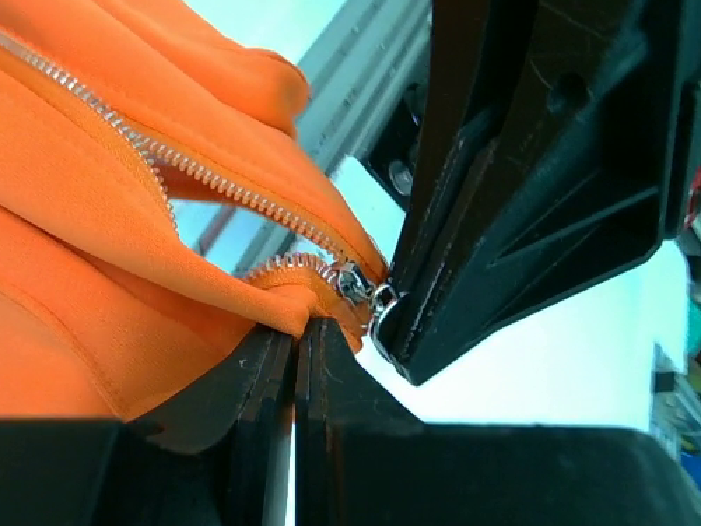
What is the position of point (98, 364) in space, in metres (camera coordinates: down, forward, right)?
(0.025, 0.130, -0.062)

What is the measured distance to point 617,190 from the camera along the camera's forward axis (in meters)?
0.133

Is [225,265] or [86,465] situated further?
[225,265]

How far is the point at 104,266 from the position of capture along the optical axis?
13.5cm

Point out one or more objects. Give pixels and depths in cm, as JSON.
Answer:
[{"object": "hem fabric", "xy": [225, 297], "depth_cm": 12.1}]

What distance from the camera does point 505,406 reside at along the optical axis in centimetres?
46.4

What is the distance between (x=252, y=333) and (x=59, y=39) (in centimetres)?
10.9

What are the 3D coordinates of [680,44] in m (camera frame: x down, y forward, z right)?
(-0.041, 0.104, 0.061)

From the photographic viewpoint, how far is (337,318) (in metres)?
0.143

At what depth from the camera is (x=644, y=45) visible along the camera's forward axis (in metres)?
0.106

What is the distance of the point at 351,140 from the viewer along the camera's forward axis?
0.416 metres

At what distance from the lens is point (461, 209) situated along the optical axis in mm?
132

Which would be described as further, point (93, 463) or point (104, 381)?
point (104, 381)

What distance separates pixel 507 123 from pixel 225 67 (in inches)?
4.58

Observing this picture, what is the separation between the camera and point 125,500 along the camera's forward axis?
0.042 m

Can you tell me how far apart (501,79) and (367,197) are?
0.278 meters

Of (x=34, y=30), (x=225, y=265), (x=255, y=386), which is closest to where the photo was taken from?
(x=255, y=386)
